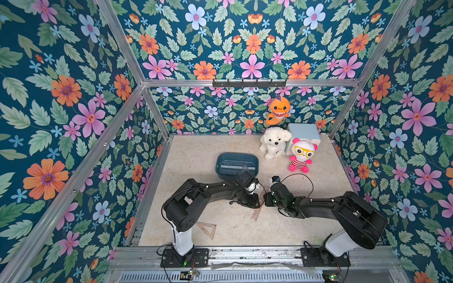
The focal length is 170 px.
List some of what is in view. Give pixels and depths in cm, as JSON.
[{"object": "brown triangle ruler", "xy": [201, 225], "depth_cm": 84.7}, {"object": "white plush dog", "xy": [273, 139], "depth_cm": 96.7}, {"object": "orange plush monster", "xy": [280, 107], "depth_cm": 98.6}, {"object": "pink white plush doll", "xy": [303, 151], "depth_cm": 94.3}]
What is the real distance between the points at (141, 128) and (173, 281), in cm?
78.1
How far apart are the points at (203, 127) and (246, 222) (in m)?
0.698
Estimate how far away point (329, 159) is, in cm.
109.7
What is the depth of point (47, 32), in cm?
51.5
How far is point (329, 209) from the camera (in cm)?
52.0
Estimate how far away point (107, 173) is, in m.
0.746
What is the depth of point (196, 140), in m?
1.217
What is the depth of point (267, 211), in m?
0.878
